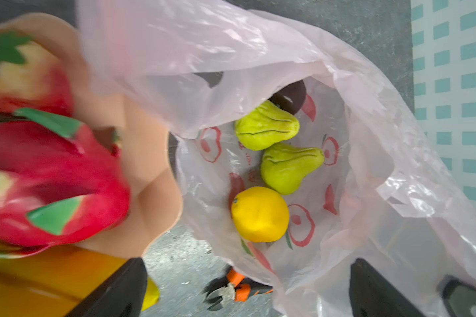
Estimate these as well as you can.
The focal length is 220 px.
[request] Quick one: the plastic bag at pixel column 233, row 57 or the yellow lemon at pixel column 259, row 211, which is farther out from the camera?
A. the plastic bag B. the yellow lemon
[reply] B.
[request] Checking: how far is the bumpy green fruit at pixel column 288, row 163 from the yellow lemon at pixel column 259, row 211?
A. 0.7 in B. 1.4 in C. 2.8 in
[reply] C.
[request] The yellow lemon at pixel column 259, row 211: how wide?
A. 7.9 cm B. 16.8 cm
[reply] A.
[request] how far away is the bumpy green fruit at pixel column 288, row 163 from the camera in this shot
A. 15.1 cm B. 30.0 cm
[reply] B.
